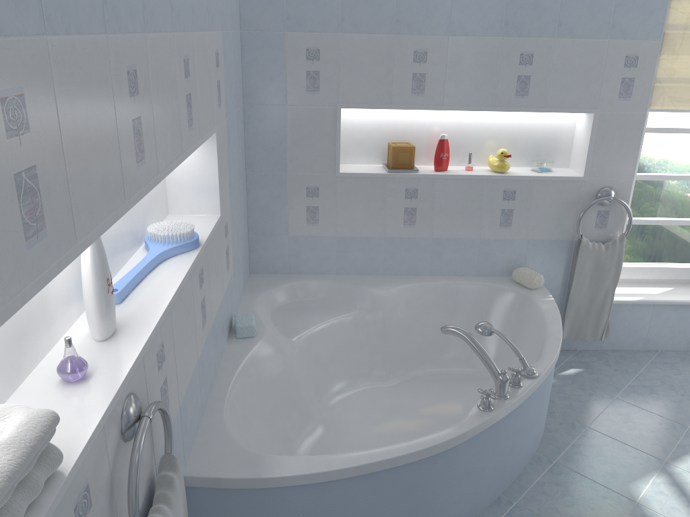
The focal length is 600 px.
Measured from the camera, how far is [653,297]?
10.9 ft

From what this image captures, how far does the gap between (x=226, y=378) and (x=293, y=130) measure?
129cm

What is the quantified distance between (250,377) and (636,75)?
2291mm

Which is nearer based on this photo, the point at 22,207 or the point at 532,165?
the point at 22,207

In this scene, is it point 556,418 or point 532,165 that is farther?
point 532,165

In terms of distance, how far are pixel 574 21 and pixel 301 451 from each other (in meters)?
2.30

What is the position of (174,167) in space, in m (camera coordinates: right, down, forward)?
(-0.45, -0.24, 1.59)

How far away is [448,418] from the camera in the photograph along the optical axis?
275 cm

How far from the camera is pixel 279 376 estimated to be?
2509 millimetres

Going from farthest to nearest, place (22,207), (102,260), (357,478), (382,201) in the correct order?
(382,201)
(357,478)
(102,260)
(22,207)

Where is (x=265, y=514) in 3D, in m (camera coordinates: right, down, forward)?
(-0.24, 0.78, 1.82)

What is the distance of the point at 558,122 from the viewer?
3.14 meters

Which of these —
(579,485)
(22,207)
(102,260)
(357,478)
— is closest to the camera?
(22,207)

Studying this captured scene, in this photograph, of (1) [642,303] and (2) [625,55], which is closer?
(2) [625,55]

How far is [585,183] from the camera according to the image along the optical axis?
3.06m

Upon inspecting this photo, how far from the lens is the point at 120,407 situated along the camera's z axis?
1.22 meters

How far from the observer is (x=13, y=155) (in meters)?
0.79

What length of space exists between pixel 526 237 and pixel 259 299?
1433 millimetres

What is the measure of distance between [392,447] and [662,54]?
2.45m

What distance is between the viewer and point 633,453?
2.58m

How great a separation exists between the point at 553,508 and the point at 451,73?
1.95 meters

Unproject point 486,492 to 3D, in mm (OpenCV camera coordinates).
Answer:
(526, 873, 2227)

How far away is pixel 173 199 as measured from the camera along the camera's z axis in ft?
7.41
